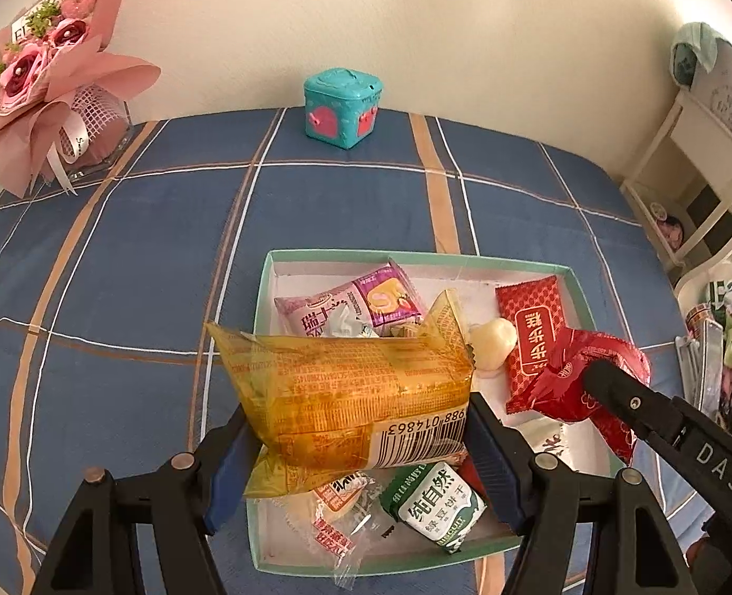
Operator: Find a yellow snack pack and give the pixel. If something is missing from the image, reply absent.
Robot: [358, 399]
Operator: Where in the image can you see a teal toy cube? If something is missing from the image, reply absent.
Robot: [343, 107]
Operator: Say which is more distant from the camera: point [626, 357] or point [185, 400].
Robot: point [185, 400]
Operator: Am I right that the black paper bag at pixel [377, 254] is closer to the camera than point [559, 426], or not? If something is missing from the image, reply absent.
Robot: absent
